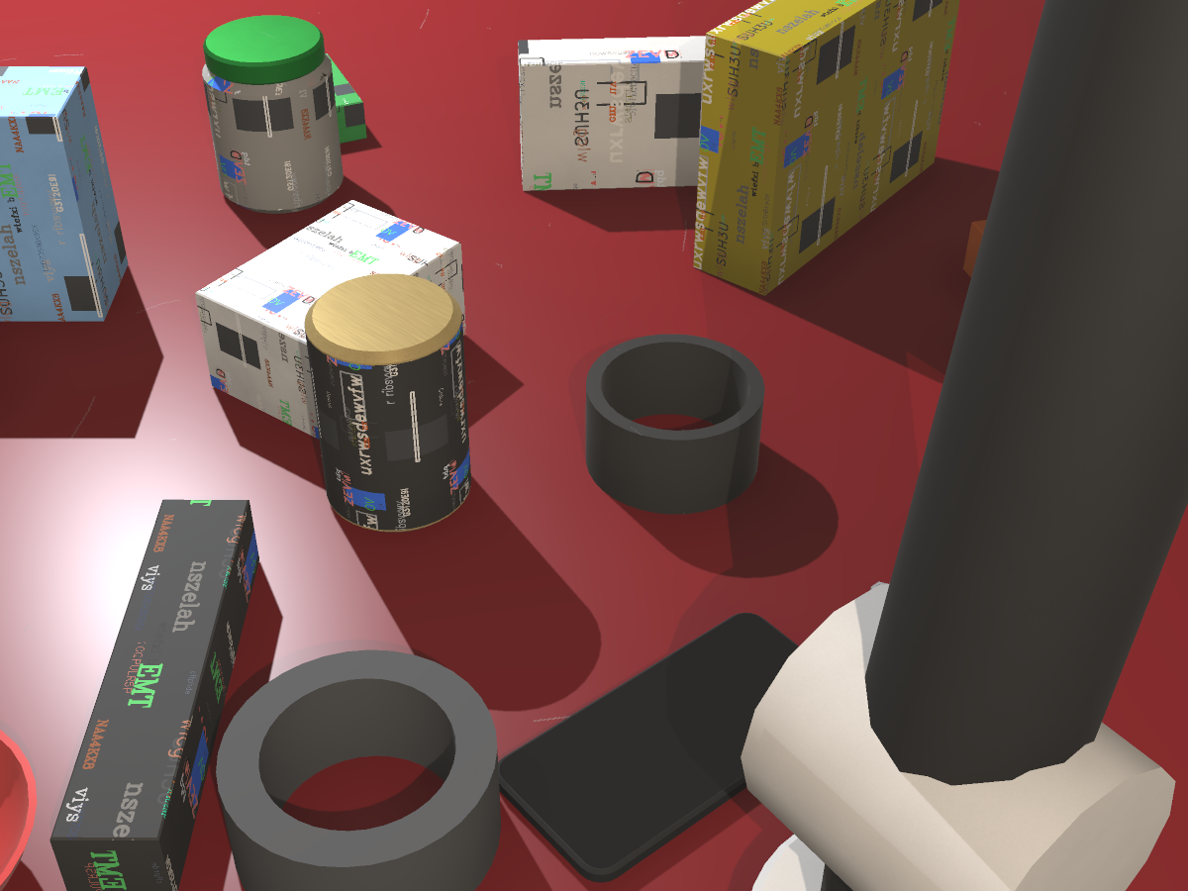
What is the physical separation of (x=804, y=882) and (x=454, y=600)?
23.5 centimetres

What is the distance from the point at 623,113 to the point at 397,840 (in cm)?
57.7

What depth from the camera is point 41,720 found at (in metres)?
0.678

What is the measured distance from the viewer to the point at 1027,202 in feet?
1.225

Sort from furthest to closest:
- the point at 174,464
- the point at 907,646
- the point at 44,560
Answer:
1. the point at 174,464
2. the point at 44,560
3. the point at 907,646

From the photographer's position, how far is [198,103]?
114.2 cm

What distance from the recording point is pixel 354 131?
3.586 feet

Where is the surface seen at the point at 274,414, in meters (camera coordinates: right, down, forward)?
(-0.173, -0.017, 0.845)

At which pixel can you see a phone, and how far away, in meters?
[647, 750], 0.657 meters

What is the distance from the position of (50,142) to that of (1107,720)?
615mm

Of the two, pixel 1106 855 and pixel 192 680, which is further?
pixel 192 680

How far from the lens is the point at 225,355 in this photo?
0.845 meters

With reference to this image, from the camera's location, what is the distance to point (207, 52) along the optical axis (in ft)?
3.167

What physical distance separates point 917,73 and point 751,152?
168 millimetres

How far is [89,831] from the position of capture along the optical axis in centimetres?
58.4

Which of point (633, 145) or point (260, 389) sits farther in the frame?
point (633, 145)

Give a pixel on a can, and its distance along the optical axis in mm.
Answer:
(390,400), 720 mm

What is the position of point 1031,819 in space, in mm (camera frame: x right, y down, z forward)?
(125, 107, 445)

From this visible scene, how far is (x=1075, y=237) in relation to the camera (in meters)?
0.364
